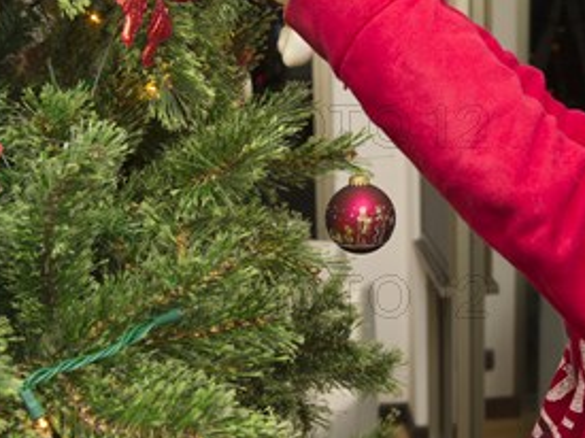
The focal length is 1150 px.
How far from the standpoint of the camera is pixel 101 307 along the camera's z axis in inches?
28.7

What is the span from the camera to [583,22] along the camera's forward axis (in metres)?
1.74

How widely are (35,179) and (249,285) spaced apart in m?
0.16

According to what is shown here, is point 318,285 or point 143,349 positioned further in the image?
point 318,285

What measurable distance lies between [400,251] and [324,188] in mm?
408

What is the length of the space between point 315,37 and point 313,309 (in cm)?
38

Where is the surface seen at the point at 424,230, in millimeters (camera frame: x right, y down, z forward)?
(324, 29, 2824)

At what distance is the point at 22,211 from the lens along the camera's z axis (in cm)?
72

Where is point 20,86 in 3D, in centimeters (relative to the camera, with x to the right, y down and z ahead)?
(-22, -11, 94)

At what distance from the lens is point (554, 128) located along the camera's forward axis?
0.75 metres

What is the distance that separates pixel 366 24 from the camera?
0.75 meters

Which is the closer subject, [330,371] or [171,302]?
[171,302]

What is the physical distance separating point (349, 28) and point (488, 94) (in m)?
0.10

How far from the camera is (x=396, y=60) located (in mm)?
743

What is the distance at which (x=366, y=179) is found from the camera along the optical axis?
1.10 metres

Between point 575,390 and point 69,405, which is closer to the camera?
point 69,405

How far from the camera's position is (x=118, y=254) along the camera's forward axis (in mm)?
856

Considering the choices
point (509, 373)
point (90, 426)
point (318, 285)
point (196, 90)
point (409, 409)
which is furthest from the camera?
point (409, 409)

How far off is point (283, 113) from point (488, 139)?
25cm

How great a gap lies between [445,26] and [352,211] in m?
0.40

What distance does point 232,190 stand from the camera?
87 cm

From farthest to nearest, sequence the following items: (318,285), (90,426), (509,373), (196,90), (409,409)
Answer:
1. (409,409)
2. (509,373)
3. (318,285)
4. (196,90)
5. (90,426)

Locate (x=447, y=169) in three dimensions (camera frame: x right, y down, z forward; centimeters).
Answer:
(10, -3, 74)
